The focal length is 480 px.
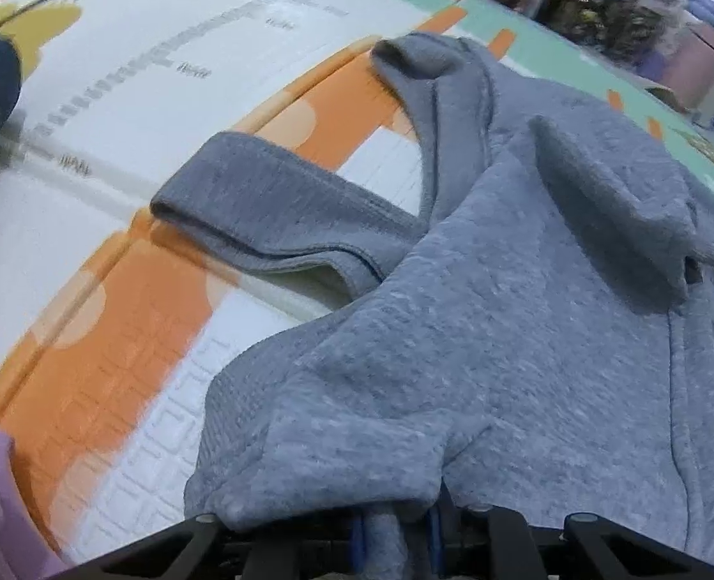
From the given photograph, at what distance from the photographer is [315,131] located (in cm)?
25.5

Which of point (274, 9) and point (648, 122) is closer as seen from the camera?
point (274, 9)

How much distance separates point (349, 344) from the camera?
0.124 metres

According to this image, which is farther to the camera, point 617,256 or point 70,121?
point 70,121

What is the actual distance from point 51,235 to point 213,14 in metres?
0.253

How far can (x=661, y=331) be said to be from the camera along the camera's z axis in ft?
0.619

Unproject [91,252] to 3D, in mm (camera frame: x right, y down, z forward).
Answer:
(-115, -20, 185)

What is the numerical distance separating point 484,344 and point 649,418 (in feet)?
0.275

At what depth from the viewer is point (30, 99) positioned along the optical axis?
24.5 centimetres

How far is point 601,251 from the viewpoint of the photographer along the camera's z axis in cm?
19.9

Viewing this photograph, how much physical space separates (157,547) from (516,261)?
14.9 centimetres

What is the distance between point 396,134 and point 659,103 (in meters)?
0.468

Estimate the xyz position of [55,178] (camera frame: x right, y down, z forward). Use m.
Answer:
(-0.155, -0.063, 0.208)

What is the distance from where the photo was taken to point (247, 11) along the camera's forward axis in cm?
35.2

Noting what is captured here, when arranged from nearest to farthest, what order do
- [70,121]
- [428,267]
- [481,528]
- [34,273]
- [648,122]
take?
1. [481,528]
2. [428,267]
3. [34,273]
4. [70,121]
5. [648,122]

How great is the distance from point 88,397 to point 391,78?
0.257 metres

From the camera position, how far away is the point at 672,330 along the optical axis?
0.189 meters

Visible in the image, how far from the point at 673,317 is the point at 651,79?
1.701 feet

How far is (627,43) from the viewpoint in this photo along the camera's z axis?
49.3 centimetres

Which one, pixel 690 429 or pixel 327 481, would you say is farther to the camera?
pixel 690 429

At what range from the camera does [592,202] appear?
0.202 metres

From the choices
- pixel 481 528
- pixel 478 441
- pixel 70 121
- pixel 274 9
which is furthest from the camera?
pixel 274 9

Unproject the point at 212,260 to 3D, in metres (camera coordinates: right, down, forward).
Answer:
(-0.060, -0.013, 0.193)
